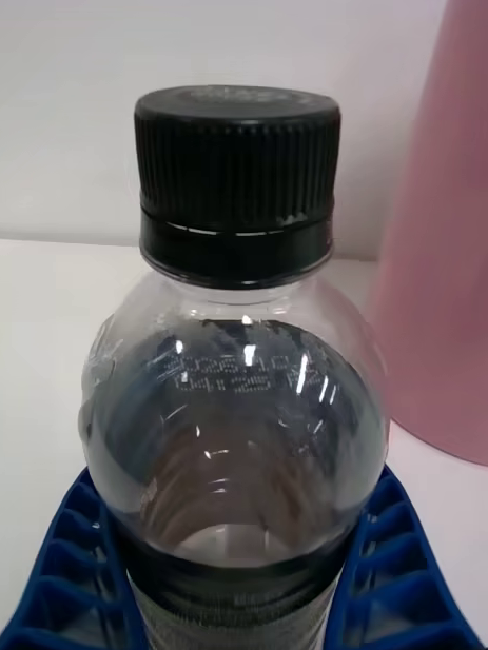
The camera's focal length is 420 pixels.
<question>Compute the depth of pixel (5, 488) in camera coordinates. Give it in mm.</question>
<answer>204 mm</answer>
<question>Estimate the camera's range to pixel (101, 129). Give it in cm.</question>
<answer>35.1 cm</answer>
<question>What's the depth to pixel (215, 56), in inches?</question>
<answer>12.3 in</answer>
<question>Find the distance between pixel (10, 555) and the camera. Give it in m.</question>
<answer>0.178 m</answer>
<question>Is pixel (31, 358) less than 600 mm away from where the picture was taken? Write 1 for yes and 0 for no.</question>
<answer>1</answer>
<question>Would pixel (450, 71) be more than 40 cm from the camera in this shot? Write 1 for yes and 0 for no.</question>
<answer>0</answer>
